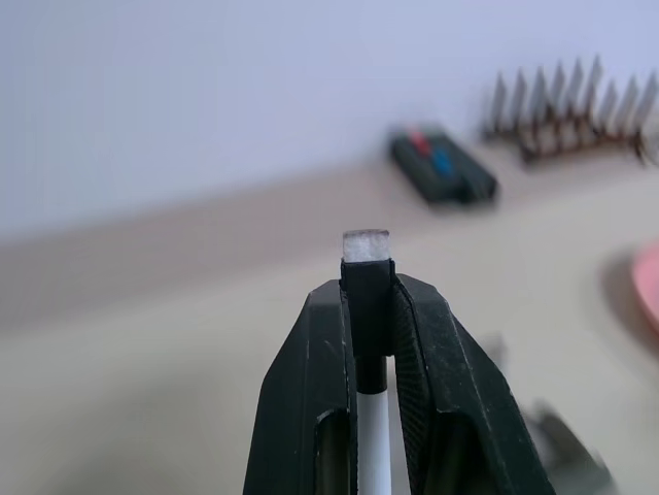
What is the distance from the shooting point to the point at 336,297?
0.088 metres

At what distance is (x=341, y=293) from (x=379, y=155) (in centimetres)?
58.3

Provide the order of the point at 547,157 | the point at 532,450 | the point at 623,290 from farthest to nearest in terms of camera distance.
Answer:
the point at 547,157 > the point at 623,290 > the point at 532,450

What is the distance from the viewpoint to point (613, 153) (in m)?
0.619

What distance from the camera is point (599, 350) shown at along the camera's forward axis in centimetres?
34.0

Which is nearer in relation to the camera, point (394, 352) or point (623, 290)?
point (394, 352)

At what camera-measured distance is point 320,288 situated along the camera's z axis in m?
0.096

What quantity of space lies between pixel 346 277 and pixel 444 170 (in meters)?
0.462

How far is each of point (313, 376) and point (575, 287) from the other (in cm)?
41.3

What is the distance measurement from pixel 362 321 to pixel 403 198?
45.8 centimetres

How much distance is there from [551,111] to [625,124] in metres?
0.129

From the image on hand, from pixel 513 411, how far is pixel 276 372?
0.037 m

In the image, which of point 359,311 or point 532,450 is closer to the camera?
point 532,450

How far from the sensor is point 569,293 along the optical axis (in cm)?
39.2

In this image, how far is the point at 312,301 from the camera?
8.7 cm

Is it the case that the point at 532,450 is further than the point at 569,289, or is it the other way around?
the point at 569,289

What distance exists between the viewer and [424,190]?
52.9 centimetres

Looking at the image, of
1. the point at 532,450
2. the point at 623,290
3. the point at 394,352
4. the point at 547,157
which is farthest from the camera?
the point at 547,157

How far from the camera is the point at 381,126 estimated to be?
2.030 feet

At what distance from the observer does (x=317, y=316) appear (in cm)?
8.0

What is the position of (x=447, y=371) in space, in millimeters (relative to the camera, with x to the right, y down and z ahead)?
(18, 19, 65)

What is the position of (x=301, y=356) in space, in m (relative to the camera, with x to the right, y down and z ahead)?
(-0.005, 0.018, 0.069)

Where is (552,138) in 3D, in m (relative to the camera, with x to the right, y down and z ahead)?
(0.355, -0.183, 0.648)
